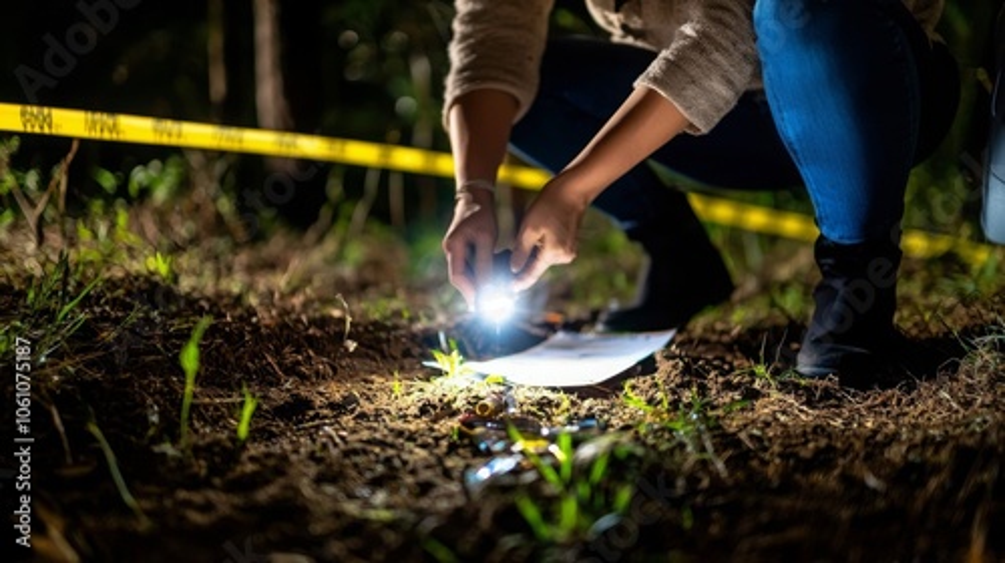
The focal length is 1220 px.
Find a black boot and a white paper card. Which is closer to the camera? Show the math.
Black boot: pixel (853, 310), depth ≈ 140.4 cm
White paper card: pixel (573, 358), depth ≈ 158.2 cm
Comparison: 140.4 < 158.2
Answer: black boot
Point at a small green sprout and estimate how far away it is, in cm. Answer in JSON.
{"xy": [189, 374], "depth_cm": 124.8}
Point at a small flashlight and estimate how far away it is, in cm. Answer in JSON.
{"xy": [497, 292], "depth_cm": 150.2}
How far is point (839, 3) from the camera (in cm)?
134.7
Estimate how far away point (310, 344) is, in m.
1.560
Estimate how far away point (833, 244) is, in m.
1.443
